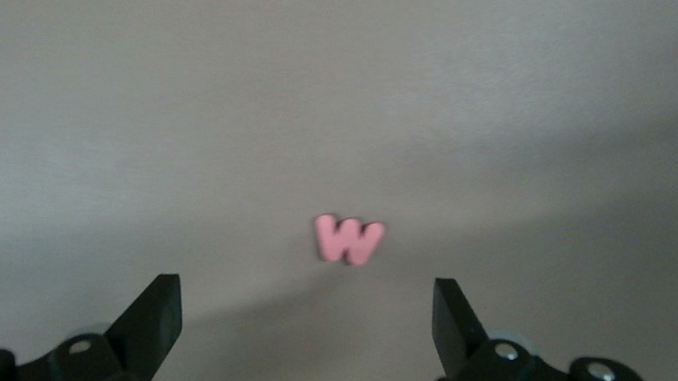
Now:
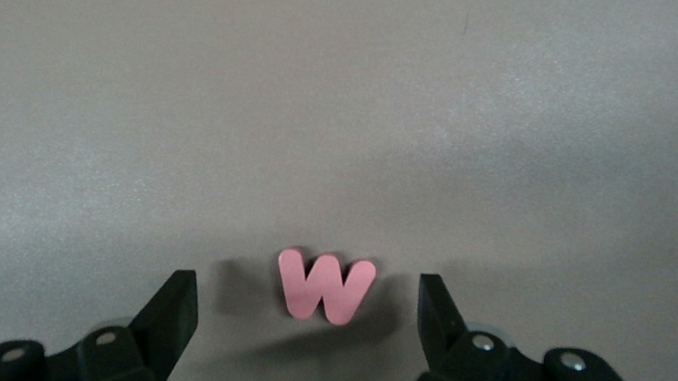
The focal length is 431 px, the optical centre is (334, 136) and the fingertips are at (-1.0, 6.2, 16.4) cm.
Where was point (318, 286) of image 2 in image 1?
[343, 240]
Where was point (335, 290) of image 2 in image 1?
[354, 243]
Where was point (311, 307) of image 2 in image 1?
[338, 254]
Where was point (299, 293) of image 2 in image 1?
[329, 244]
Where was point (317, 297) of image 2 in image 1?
[342, 247]
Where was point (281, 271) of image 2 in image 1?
[317, 230]
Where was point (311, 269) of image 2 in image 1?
[338, 228]
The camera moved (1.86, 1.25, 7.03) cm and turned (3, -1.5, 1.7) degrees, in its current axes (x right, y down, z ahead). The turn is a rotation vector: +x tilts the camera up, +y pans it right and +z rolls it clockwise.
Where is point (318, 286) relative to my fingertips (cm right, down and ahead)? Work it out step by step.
Same point in image 1: (343, 240)
Lens distortion: small
Without the rotation = (343, 240) rotated by (-3, 1.5, -1.7) degrees = (358, 264)
Parallax in x = 358 - 318 = 40 px
Pixels from centre = 358 - 334 = 24 px
Depth = (focal length * move right - pixels from centre * move ahead) / parallax = (431 * 1.86 - 24 * 7.03) / 40 = (801.66 - 168.72) / 40 = 632.94 / 40 = 15.8 cm
Right of the camera = (x - centre x) * depth / focal length = (318 - 334) * 15.8 / 431 = -0.6 cm
Down from the camera = (y - centre y) * depth / focal length = (286 - 136) * 15.8 / 431 = 5.5 cm
From the fingertips = (right, down, depth) - fingertips = (-0.6, 5.5, 15.8) - (-1.0, 6.2, 16.4) = (0.4, -0.7, -0.6) cm
Between the fingers? yes
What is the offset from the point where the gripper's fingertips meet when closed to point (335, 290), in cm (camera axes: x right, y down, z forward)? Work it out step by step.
Same point in image 1: (354, 243)
Lens distortion: small
Without the rotation = (354, 243) rotated by (-3, 1.5, -1.7) degrees = (369, 267)
Parallax in x = 369 - 335 = 34 px
Pixels from centre = 369 - 334 = 35 px
Depth = (focal length * move right - pixels from centre * move ahead) / parallax = (431 * 1.86 - 35 * 7.03) / 34 = (801.66 - 246.05) / 34 = 555.61 / 34 = 16.3 cm
Right of the camera = (x - centre x) * depth / focal length = (335 - 334) * 16.3 / 431 = 0.0 cm
Down from the camera = (y - centre y) * depth / focal length = (290 - 136) * 16.3 / 431 = 5.8 cm
From the fingertips = (right, down, depth) - fingertips = (0.0, 5.8, 16.3) - (-1.0, 6.2, 16.4) = (1.0, -0.4, -0.1) cm
Between the fingers? yes
